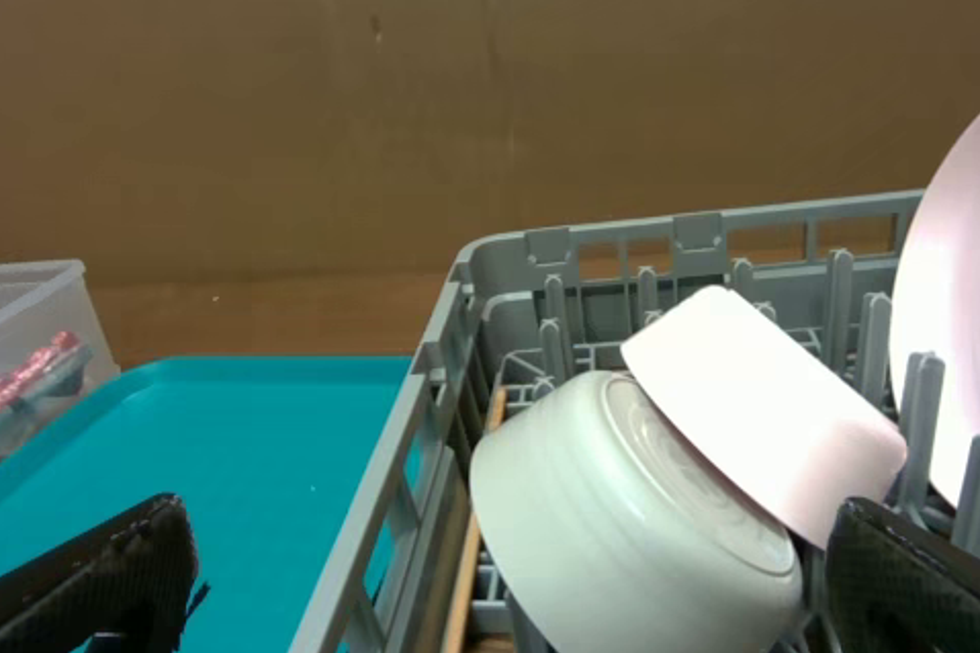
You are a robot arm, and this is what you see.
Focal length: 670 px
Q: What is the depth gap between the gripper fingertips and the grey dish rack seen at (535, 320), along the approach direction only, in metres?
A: 0.327 m
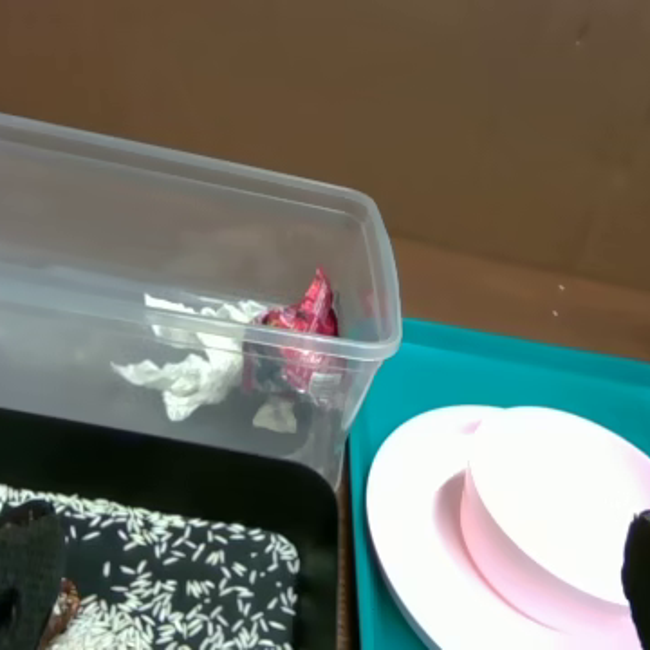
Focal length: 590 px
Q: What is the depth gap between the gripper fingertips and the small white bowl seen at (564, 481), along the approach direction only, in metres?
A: 0.166 m
